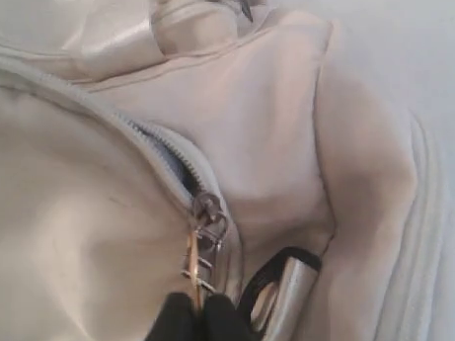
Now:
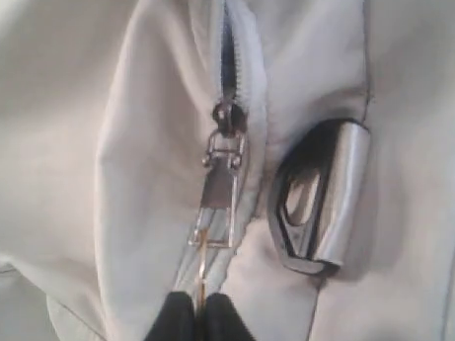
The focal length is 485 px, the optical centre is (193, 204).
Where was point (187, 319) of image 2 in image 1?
on the gripper
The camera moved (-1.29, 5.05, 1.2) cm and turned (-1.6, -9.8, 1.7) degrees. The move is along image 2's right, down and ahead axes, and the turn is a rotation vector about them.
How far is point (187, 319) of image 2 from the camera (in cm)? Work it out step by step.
Same point in image 1: it moves with the camera, so can't triangulate
Depth by eye ≈ 10.1 cm
